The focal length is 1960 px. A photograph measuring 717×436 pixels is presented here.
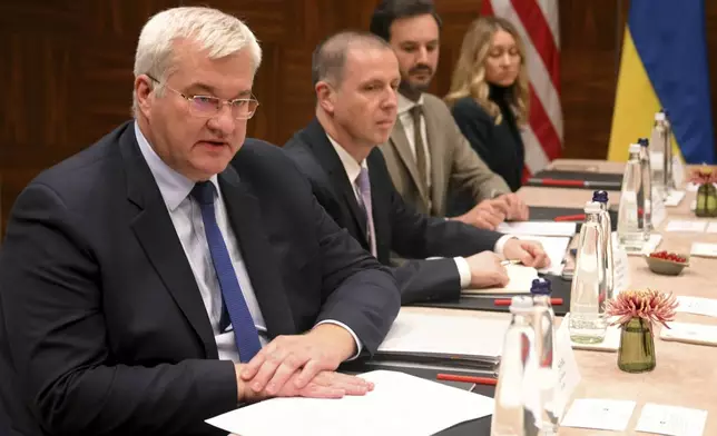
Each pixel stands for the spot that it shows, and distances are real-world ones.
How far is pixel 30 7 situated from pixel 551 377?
9.72m

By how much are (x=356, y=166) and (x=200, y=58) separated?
2078 mm

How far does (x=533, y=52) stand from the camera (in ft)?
37.0

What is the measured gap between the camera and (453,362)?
3663mm

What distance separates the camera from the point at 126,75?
12763 mm

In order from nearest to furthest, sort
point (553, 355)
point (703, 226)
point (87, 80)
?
point (553, 355) < point (703, 226) < point (87, 80)

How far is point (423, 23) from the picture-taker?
7.81m

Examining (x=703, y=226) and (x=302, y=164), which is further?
(x=703, y=226)

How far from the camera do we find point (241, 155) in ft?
14.2

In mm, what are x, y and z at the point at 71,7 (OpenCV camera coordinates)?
(-1830, -1347, 12532)

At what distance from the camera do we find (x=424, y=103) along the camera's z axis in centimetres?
783

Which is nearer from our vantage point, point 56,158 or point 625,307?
point 625,307

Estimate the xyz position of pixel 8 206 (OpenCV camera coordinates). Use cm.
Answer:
(-219, -7, 1230)

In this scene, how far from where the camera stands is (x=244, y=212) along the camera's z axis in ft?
13.4

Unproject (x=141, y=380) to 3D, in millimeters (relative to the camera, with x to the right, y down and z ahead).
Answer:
(-362, 272, 3277)

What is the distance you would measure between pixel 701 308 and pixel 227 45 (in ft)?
4.55

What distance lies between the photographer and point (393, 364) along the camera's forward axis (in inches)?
146

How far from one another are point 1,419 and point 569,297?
1.51 metres

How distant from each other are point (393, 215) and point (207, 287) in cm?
247

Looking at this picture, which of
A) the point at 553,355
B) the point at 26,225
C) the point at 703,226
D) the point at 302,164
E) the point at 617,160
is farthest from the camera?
the point at 617,160

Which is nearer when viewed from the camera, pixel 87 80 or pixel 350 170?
pixel 350 170

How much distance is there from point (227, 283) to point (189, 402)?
0.58 m

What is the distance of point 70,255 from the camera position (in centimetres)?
336
